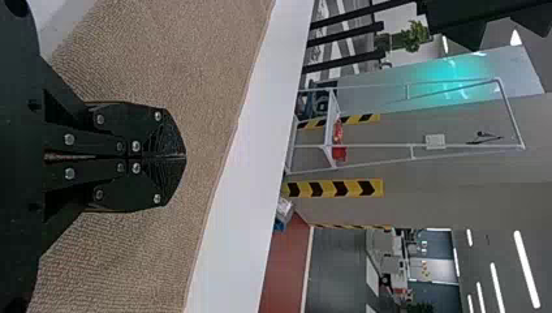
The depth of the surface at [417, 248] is 11837 millimeters.
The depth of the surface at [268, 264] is 2100 millimeters.
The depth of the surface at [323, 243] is 3358 millimeters.
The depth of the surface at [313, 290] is 2912 millimeters.
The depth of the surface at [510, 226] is 2130 millimeters.
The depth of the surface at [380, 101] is 2375 millimeters.
